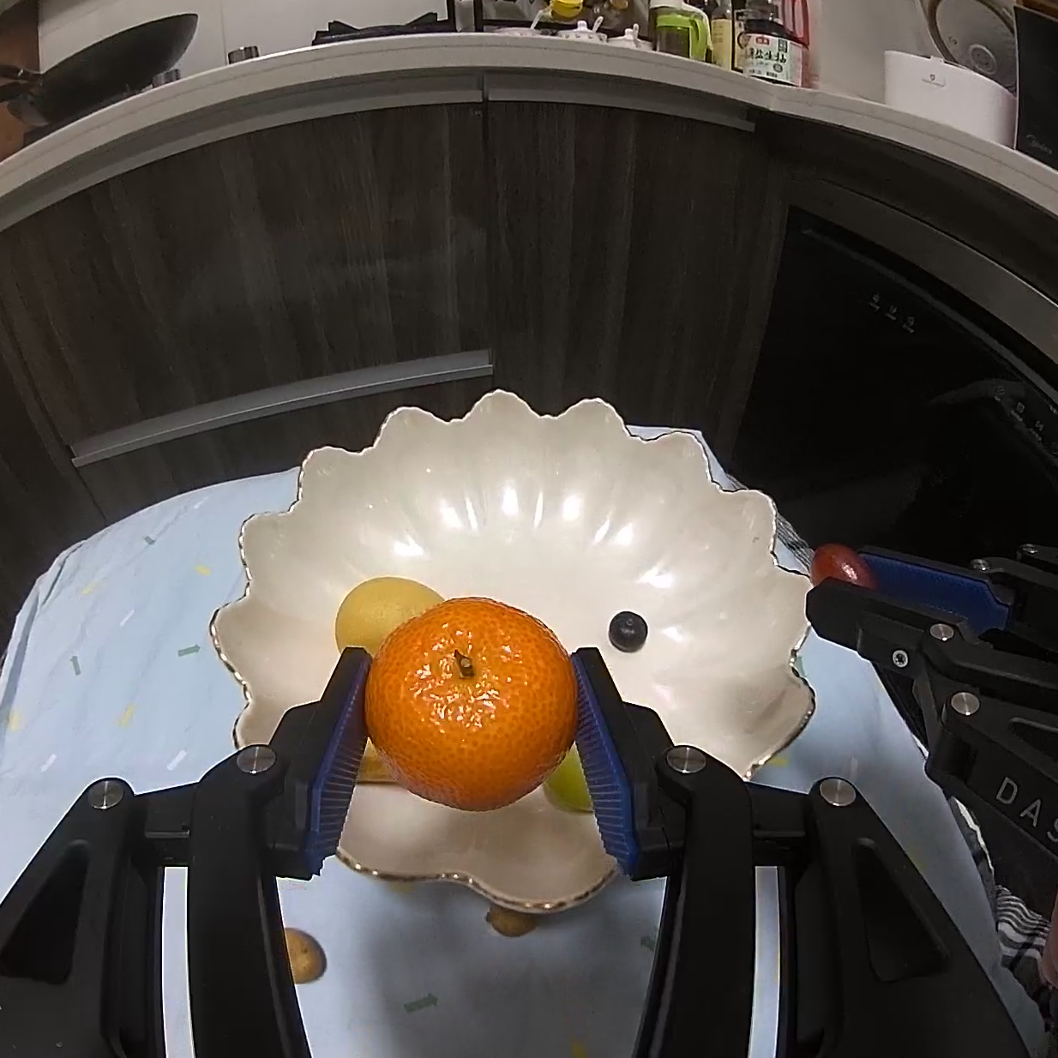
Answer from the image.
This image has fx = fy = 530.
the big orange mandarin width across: 43 mm.
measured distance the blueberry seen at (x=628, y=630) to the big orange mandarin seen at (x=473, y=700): 191 mm.
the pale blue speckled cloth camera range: 255 mm.
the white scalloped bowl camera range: 283 mm.
